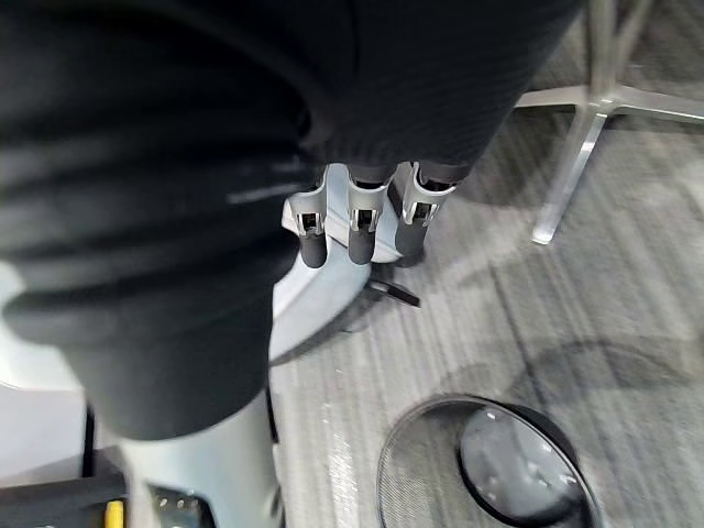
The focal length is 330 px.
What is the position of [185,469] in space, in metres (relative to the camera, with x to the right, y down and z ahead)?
(-0.035, 0.042, 0.074)

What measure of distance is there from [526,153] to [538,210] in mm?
113

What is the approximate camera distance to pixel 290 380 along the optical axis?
84.2 centimetres

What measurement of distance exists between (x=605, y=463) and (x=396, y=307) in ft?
1.311

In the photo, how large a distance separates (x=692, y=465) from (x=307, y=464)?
66.6 centimetres

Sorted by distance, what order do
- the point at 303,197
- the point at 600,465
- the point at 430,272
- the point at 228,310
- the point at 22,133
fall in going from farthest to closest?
the point at 430,272, the point at 600,465, the point at 303,197, the point at 228,310, the point at 22,133

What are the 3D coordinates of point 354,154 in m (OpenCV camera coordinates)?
(0.003, -0.026, 0.069)

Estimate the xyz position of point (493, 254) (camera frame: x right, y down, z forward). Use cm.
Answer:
(27.2, -4.3, 59.8)

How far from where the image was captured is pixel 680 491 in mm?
405

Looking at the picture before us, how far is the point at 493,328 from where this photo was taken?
0.576 m

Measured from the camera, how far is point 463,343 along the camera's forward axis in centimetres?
60.1

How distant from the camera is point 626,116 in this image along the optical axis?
503 millimetres

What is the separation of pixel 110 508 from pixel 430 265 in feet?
4.205

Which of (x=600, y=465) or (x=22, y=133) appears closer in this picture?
(x=22, y=133)

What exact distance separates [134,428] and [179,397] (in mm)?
11

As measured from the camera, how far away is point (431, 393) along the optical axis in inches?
24.40

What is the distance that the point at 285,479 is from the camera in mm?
799

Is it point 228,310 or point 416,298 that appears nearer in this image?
point 228,310

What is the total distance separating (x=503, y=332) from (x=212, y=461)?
1.895ft

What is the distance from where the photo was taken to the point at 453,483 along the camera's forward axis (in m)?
0.563

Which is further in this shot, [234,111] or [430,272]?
[430,272]

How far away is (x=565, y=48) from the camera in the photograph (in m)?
0.564

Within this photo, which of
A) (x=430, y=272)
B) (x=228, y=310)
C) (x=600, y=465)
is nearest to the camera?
(x=228, y=310)
